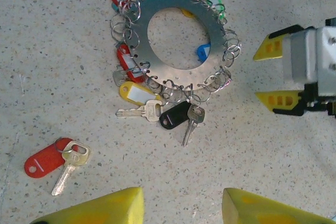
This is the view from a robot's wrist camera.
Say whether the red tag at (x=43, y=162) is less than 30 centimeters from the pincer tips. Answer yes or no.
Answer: yes
